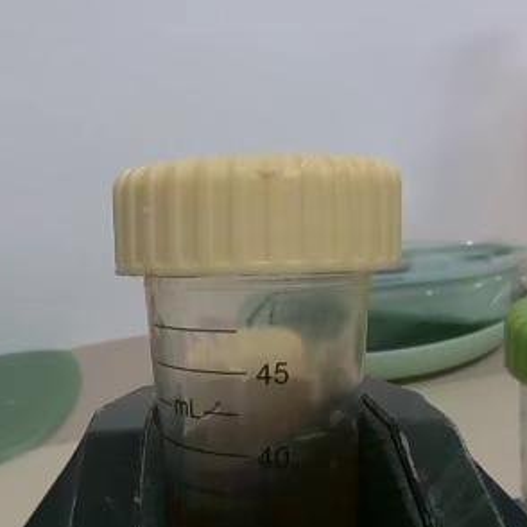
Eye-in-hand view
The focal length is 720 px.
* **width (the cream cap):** 1 centimetre
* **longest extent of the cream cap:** 3 centimetres
